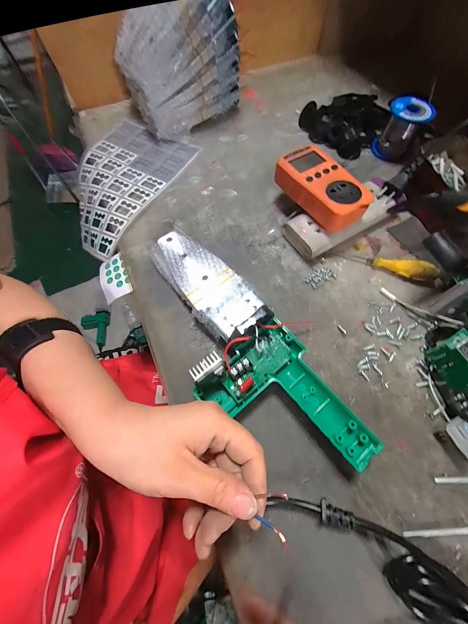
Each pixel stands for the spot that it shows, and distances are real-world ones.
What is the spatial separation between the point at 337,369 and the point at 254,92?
544mm

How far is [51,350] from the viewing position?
198mm

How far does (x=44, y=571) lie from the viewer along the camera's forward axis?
0.529ft

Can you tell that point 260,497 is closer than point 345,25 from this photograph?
Yes

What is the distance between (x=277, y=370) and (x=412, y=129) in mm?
440

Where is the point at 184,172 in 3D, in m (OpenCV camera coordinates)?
(-0.083, -0.233, 0.389)

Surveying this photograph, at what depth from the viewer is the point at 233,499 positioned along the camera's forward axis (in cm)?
14.9

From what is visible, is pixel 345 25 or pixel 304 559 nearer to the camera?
pixel 304 559

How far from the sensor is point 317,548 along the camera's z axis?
204 mm

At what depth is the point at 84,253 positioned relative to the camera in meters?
1.71

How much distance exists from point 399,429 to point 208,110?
56.0 cm

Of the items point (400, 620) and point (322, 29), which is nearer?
point (400, 620)

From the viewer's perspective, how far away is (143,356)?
1.509 feet

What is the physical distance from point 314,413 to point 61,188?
5.615ft

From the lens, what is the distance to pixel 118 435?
6.05 inches

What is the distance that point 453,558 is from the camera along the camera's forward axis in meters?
0.20

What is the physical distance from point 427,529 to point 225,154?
1.806 feet

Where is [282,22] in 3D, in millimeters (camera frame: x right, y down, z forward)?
(114, -685, 551)

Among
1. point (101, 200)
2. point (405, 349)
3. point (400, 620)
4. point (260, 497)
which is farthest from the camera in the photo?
point (101, 200)

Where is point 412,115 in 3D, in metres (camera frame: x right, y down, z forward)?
(0.266, -0.294, 0.347)

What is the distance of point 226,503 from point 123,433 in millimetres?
80

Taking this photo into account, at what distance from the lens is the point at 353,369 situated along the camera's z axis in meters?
0.27

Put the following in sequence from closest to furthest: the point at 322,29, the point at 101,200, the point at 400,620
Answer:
the point at 400,620, the point at 101,200, the point at 322,29
